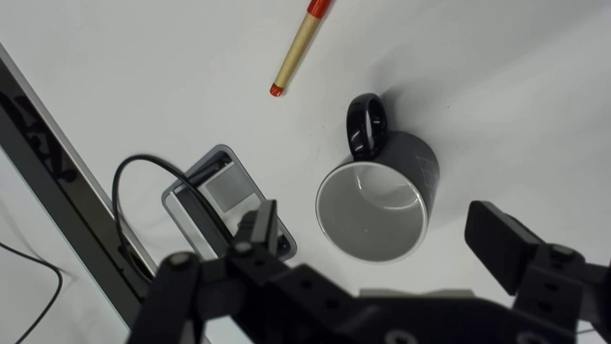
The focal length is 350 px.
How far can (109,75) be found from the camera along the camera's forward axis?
0.460m

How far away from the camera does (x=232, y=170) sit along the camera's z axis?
0.428m

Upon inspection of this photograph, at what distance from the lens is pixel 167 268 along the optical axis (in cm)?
10.4

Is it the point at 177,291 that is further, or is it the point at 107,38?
the point at 107,38

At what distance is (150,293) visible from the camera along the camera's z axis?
3.72 inches

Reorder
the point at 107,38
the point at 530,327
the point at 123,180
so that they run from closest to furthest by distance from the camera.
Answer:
the point at 530,327 → the point at 107,38 → the point at 123,180

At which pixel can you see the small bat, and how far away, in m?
(297, 52), 0.331 m

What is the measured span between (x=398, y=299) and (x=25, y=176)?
76.3 cm

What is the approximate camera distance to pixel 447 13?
0.278 m

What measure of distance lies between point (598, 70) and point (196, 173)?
16.19 inches

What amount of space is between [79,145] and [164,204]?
17.7cm

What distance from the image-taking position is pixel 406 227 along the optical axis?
0.287m

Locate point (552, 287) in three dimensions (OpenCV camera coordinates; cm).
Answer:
(6.4, 3.0, 9.1)

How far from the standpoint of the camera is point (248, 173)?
0.417 metres

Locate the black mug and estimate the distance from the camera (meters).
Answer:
[384,188], 0.331 meters

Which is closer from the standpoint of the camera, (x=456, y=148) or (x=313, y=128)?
(x=456, y=148)

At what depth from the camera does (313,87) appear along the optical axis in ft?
1.134

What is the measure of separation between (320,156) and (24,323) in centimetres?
96.3

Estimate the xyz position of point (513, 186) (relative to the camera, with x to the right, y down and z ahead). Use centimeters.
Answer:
(17.8, 1.2, 30.0)
